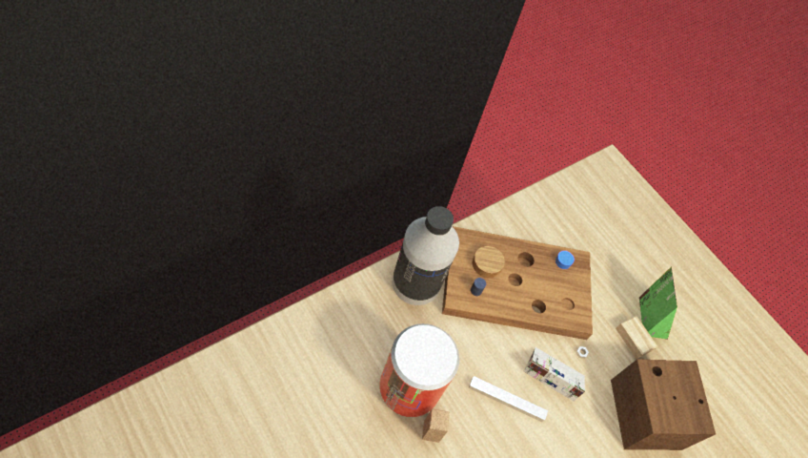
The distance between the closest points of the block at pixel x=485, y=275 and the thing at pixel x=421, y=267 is 5 millimetres.
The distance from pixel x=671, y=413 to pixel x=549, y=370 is 141 millimetres.
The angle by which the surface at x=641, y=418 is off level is 90°.
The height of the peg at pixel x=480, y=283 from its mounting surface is 22 millimetres.
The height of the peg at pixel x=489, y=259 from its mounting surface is 14 millimetres.
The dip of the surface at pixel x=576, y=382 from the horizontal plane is 42°.
